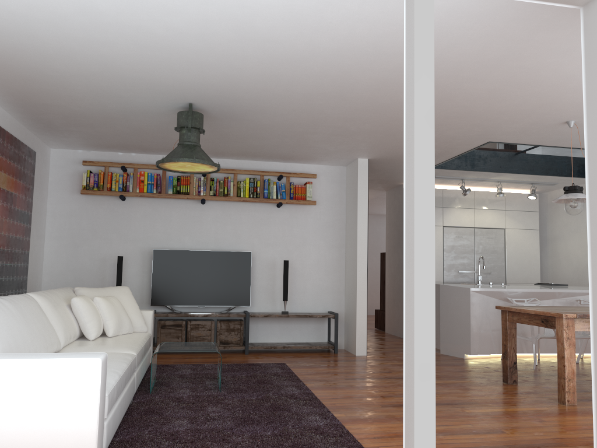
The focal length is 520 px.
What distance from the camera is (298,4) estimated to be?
288 centimetres

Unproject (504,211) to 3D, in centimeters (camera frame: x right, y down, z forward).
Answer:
(347, -21, 871)

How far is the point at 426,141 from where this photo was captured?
6.74 feet

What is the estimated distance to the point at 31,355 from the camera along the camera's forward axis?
2.48m

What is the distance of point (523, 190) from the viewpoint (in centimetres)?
892

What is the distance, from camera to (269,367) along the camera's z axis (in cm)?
544

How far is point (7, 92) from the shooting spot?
4436 mm

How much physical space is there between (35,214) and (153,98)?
252 centimetres

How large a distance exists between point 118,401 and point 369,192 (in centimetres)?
698

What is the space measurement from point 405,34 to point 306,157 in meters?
4.52

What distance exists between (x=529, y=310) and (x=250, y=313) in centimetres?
335

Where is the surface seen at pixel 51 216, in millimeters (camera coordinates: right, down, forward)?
(-3078, -98, 6430)

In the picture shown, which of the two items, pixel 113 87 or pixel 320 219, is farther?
pixel 320 219

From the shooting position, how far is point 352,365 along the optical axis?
5770mm

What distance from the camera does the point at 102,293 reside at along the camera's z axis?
5.03m

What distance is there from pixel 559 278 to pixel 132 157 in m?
7.02

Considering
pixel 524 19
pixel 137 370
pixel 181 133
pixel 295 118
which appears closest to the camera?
pixel 524 19

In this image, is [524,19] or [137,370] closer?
[524,19]

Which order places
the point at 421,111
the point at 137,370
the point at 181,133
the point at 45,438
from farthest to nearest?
1. the point at 181,133
2. the point at 137,370
3. the point at 45,438
4. the point at 421,111

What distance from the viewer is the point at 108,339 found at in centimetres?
447

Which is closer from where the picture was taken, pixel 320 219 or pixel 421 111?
pixel 421 111

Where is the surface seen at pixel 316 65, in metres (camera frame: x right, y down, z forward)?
(0.13, -1.14, 3.72)

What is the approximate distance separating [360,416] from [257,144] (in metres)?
3.44
